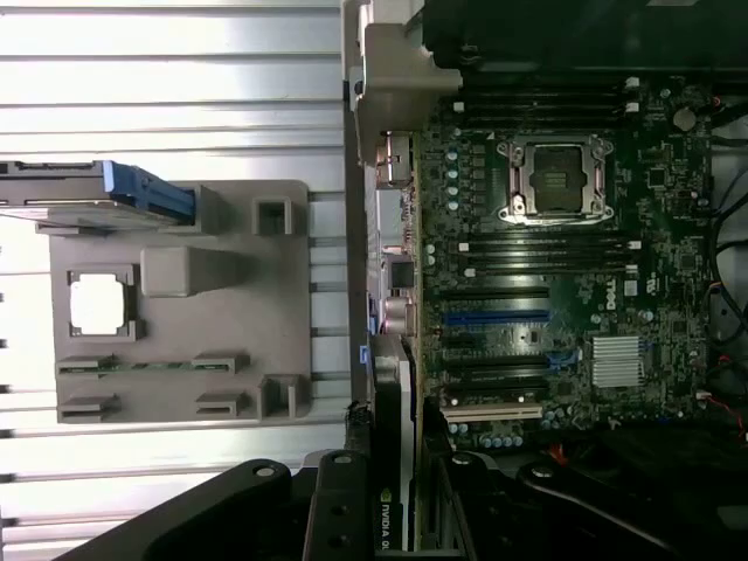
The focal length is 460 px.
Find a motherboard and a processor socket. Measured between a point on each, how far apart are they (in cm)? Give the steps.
Motherboard: at (562, 198), depth ≈ 39.4 cm
Processor socket: at (556, 172), depth ≈ 39.2 cm
Offset in the image plane ≈ 2.2 cm
Depth offset = 39.4 - 39.2 = 0.2 cm
Total distance = sqrt(offset in the image plane^2 + depth offset^2) = sqrt(2.2^2 + 0.2^2) = 2.2 cm
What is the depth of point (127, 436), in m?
0.41
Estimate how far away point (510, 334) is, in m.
0.40
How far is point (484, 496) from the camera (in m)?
0.09
